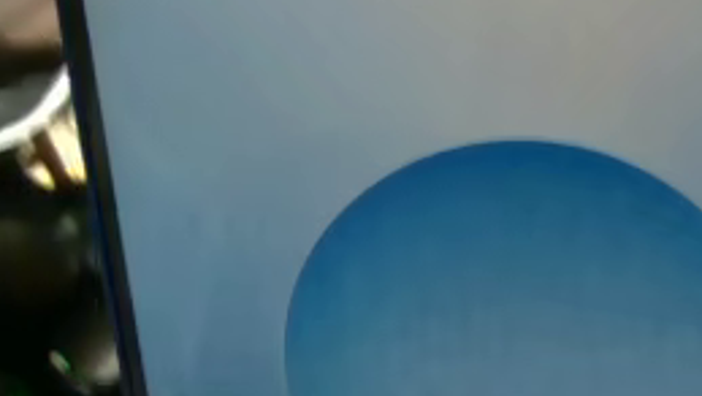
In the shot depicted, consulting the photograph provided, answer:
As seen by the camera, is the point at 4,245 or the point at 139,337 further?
the point at 4,245

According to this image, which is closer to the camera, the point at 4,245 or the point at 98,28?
the point at 98,28

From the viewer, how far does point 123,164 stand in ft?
0.265

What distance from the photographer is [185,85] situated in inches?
3.05

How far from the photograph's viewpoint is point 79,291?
0.460 metres

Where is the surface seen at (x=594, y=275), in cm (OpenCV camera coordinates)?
(2.1, 0.7, 7.4)

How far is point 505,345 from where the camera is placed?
0.255 feet

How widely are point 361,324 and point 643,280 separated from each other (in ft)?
0.083

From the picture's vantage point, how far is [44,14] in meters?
0.574

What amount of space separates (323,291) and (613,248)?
1.02 inches

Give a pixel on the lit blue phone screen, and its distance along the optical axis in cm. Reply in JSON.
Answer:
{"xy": [532, 294], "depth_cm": 7.6}

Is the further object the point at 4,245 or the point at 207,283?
the point at 4,245

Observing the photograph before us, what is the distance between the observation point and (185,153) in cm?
7.9

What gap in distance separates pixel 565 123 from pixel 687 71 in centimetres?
1.1

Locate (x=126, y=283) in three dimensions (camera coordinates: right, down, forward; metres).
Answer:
(-0.019, 0.008, 0.084)

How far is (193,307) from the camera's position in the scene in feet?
0.271

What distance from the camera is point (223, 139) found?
0.256ft
